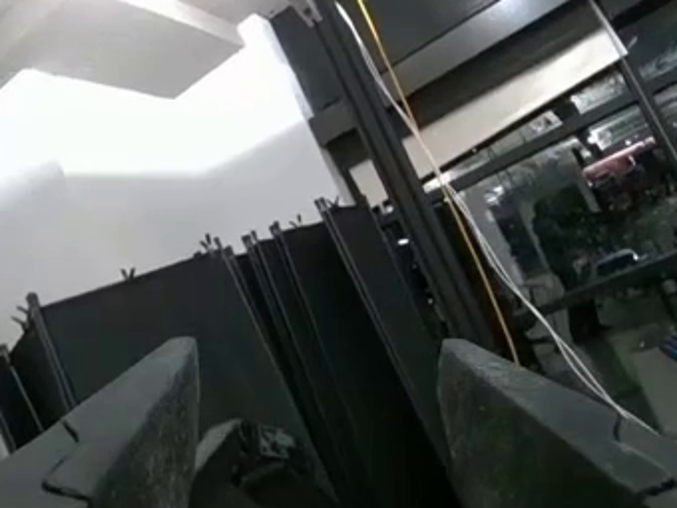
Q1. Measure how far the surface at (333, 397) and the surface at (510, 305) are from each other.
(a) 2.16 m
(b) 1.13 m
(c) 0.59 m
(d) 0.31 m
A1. b

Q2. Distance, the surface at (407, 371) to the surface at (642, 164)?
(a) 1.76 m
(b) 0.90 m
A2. a

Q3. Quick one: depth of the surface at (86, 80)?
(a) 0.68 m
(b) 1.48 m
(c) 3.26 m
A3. c

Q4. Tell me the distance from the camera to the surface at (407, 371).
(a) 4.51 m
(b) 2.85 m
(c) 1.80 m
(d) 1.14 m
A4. b

